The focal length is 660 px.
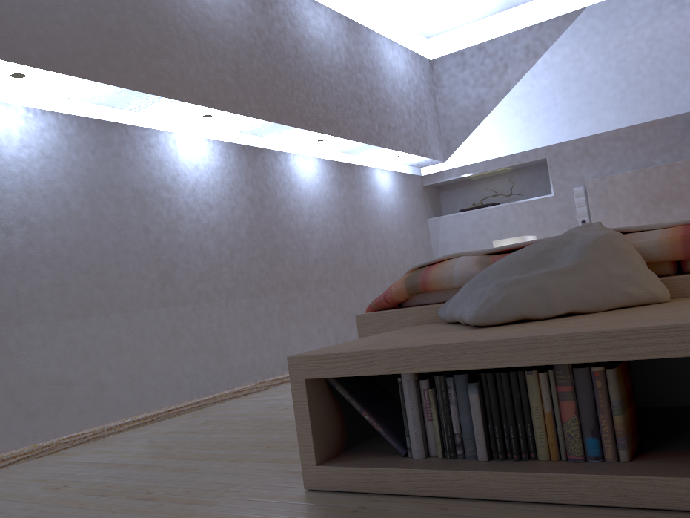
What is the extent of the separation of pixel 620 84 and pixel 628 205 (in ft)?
2.77

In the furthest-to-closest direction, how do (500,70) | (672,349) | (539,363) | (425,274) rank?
1. (500,70)
2. (425,274)
3. (539,363)
4. (672,349)

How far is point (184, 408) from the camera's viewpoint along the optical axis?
9.65 feet

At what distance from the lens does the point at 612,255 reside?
5.26 ft

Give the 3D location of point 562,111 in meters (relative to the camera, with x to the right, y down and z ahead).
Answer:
(1.57, -1.06, 4.74)

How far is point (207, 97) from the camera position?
10.0 ft

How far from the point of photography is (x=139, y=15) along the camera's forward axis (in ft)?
9.16

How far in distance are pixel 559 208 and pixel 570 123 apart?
612mm

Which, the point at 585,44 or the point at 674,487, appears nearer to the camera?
the point at 674,487

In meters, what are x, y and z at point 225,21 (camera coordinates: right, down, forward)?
(-0.59, -1.16, 3.25)

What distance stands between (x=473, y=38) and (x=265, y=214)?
2.50 m

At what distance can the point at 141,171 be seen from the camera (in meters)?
2.96

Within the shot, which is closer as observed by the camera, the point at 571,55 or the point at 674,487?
the point at 674,487

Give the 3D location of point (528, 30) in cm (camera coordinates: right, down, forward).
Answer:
(135, -169, 486)

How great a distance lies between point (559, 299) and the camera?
1.53 metres

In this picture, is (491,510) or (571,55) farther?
(571,55)

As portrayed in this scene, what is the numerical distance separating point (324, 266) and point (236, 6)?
1.55m

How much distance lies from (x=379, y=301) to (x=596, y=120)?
10.3 ft

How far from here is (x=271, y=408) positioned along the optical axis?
2747 millimetres

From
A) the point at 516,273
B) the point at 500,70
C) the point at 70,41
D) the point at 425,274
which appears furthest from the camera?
the point at 500,70

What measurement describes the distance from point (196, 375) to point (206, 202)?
85 centimetres

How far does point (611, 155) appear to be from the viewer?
15.0 feet

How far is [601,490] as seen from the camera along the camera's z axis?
1.13 m
